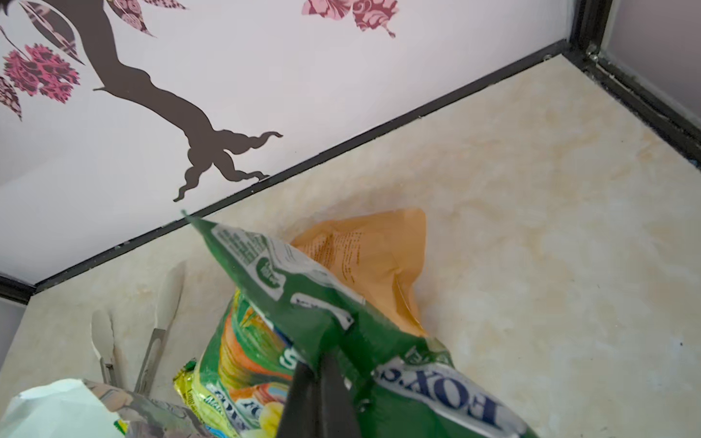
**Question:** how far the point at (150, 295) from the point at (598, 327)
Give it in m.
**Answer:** ~0.610 m

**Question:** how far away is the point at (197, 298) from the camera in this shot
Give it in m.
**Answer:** ~0.506 m

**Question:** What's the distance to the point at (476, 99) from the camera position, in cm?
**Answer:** ~50.0 cm

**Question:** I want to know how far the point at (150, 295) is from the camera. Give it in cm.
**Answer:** ~54.3 cm

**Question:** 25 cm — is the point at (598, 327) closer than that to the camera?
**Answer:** No

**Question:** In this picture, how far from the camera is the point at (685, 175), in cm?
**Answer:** ~36.5 cm

